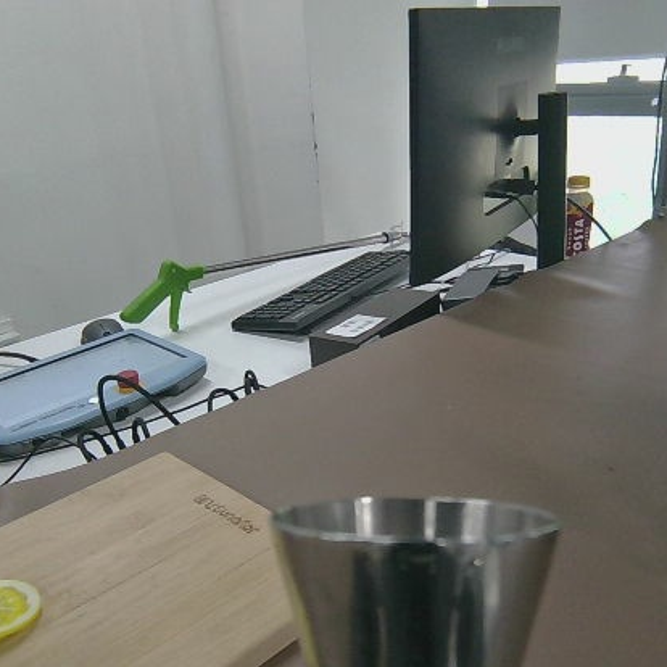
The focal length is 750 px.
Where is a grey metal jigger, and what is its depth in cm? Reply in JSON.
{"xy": [414, 592], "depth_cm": 10.6}
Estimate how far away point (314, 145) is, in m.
2.348
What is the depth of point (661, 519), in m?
0.521
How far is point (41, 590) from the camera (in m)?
0.474
